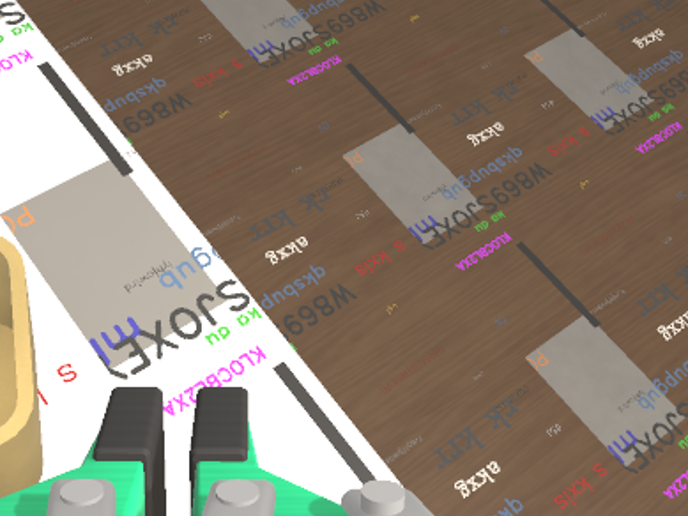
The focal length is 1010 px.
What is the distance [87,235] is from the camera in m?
0.441

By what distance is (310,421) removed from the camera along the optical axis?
41.8 cm

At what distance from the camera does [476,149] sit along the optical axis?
157.1cm

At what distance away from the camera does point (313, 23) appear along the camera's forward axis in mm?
1641

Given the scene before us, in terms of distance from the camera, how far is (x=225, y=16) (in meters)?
1.612

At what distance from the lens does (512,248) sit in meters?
1.489
